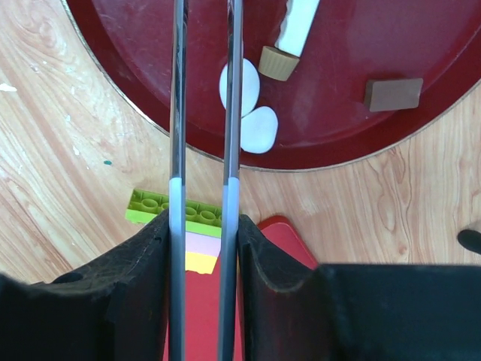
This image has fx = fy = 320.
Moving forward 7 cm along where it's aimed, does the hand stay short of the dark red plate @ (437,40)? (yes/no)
Yes
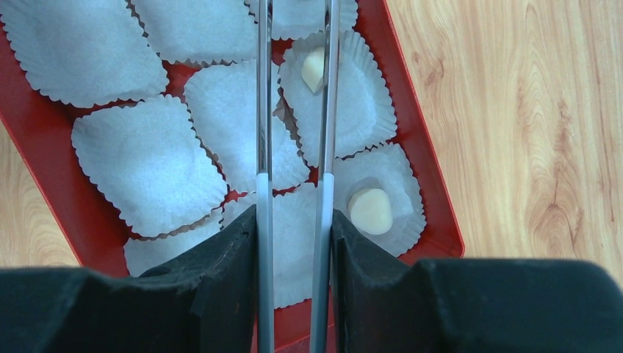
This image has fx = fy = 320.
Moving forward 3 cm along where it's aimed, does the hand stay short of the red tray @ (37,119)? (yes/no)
Yes
